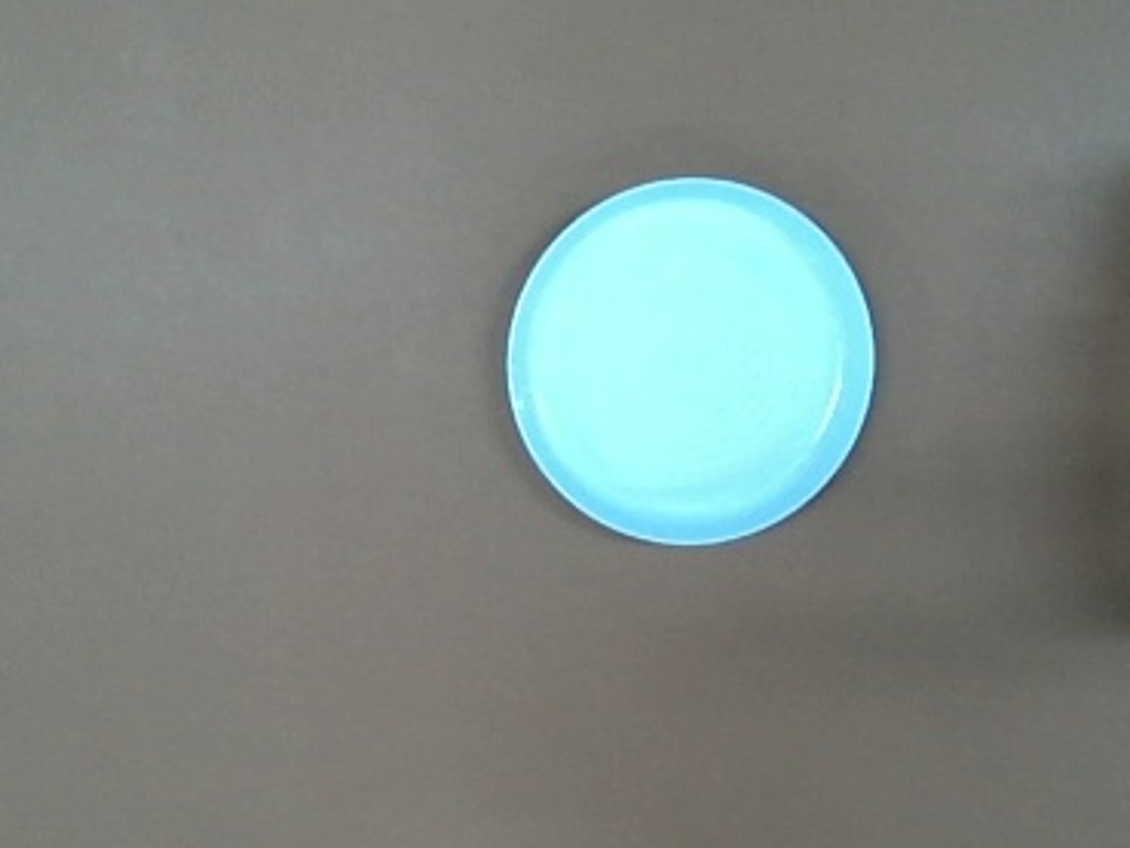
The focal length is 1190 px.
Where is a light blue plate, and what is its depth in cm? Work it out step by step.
Position in the image: (693, 356)
Edges: (509, 361), (874, 361)
Apparent size = 874 - 509 = 365 px
Real size ~ 18.6 cm
Distance from the camera = focal length * real size / apparent size = 1190 * 18.6 / 365 = 60.6 cm
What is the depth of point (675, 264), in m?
0.610
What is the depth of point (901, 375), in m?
0.620
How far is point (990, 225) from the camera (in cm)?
60.8
